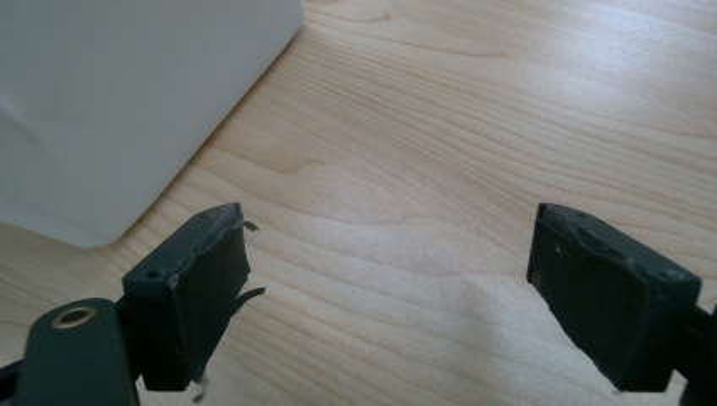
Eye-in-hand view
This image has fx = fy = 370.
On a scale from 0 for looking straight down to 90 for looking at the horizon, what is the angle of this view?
25°.
